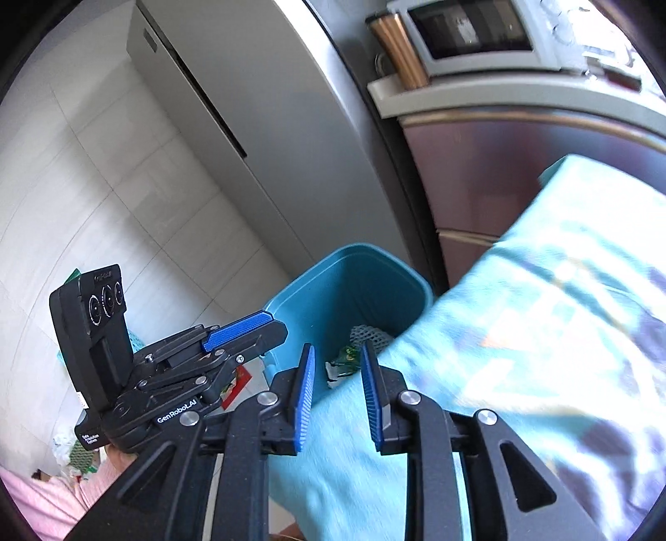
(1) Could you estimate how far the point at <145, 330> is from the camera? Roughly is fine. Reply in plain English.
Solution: Estimated at 100cm.
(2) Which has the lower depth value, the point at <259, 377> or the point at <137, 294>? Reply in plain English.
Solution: The point at <137, 294> is closer.
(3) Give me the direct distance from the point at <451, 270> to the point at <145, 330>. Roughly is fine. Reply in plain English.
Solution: My estimate is 136cm.
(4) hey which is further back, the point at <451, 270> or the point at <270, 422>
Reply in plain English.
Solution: The point at <451, 270> is more distant.
